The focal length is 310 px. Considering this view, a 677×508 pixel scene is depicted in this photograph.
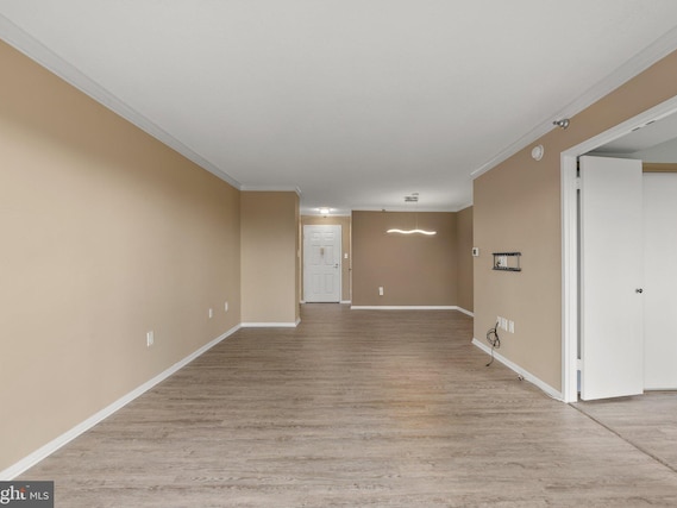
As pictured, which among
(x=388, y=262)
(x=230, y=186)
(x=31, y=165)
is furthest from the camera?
(x=388, y=262)

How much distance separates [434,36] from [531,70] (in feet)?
2.61

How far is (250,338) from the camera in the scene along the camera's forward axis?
4840 millimetres

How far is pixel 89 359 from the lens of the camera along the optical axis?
7.62 ft

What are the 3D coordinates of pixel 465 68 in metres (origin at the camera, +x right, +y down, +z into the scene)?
(0.82, -1.19, 1.97)

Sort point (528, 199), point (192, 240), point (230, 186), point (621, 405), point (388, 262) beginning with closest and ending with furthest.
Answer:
point (621, 405) < point (528, 199) < point (192, 240) < point (230, 186) < point (388, 262)

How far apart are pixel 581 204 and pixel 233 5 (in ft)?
9.27

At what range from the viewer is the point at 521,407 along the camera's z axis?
2.51 m

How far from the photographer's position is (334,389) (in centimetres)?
294

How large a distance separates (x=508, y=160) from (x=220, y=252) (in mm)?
4040

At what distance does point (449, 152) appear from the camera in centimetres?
359

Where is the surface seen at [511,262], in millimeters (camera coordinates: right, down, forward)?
(1964, 94, 3460)

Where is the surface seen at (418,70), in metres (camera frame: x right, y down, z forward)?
(0.52, -1.19, 2.01)

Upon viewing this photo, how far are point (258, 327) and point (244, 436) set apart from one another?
3439mm

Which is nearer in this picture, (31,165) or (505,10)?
(505,10)

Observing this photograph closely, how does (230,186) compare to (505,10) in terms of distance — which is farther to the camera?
(230,186)

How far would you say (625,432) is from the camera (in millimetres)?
2099

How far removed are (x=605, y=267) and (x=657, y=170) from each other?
1061 mm

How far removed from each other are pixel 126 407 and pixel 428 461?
94.3 inches

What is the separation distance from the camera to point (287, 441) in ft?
6.90

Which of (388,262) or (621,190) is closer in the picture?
(621,190)

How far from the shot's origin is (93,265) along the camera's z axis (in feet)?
7.77

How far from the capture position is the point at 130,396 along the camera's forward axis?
2.73m
